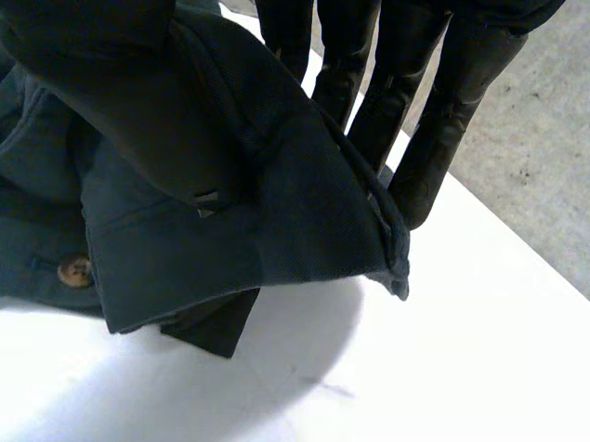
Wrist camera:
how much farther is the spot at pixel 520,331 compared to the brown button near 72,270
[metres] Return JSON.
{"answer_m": 0.206}
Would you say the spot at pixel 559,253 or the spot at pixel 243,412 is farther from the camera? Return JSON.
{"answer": "spot at pixel 559,253"}
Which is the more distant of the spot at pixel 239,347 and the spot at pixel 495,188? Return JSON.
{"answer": "spot at pixel 495,188"}
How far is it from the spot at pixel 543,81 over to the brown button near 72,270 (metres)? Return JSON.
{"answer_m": 0.632}
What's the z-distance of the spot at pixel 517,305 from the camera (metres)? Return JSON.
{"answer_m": 0.416}
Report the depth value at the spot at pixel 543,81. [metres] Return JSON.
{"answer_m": 0.530}
